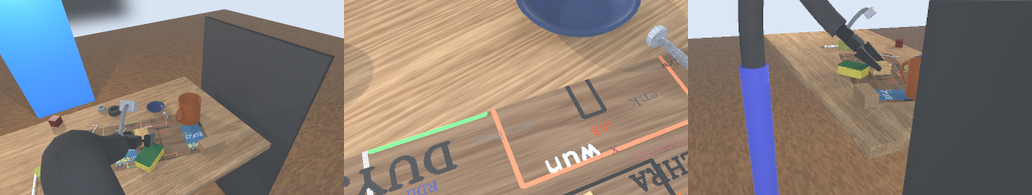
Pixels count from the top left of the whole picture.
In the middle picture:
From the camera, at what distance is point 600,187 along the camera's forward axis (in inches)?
7.71

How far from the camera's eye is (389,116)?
234 mm

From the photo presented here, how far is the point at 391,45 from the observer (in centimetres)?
26.7

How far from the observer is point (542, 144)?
0.213 meters

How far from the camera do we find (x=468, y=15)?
0.279 m

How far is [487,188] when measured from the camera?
20.2 cm

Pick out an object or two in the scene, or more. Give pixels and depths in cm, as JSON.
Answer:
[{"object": "bolt", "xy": [660, 40], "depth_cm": 23.9}]
